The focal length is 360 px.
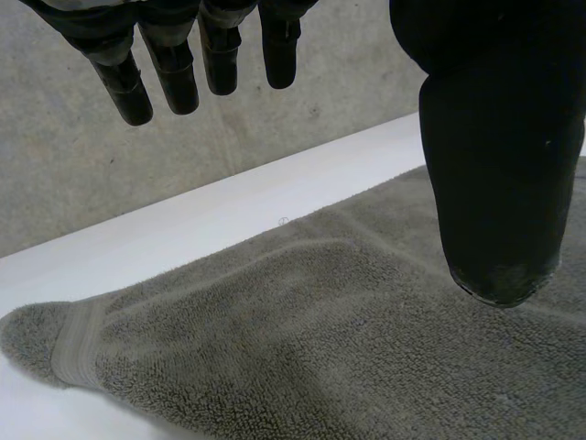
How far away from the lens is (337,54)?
2.534 ft

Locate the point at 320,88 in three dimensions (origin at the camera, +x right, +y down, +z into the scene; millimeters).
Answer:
(57, -292, 779)

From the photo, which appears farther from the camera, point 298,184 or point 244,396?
point 298,184

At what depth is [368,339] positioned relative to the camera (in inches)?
9.57

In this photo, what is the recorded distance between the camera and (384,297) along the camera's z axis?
0.907 ft

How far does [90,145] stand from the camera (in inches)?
24.66

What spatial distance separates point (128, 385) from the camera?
0.244 meters

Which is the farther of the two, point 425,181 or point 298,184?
point 298,184

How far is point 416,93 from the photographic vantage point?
2.927 feet

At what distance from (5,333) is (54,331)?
4.4cm

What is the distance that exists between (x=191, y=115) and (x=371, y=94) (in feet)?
1.370

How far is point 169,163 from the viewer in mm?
694

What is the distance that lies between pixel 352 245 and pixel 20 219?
594mm

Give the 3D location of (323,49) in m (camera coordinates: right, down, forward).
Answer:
(0.063, -0.366, 0.756)

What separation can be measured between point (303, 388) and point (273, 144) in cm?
61.8

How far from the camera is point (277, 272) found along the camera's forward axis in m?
0.326

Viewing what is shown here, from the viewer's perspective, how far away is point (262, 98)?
73.3 centimetres

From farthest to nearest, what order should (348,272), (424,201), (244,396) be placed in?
(424,201) → (348,272) → (244,396)

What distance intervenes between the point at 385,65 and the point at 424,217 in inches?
23.09

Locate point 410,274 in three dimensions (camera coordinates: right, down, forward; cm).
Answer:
(9.7, 4.3, 29.8)

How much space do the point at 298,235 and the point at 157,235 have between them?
28.4 cm

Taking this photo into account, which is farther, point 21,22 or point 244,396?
point 21,22

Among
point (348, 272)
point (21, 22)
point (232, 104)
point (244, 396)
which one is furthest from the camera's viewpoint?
point (232, 104)
